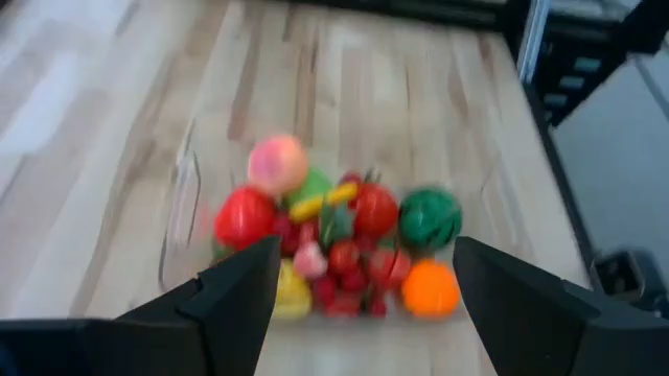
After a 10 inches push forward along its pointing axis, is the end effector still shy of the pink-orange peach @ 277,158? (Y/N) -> N
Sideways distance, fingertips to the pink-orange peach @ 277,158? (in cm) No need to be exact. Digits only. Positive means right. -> -6
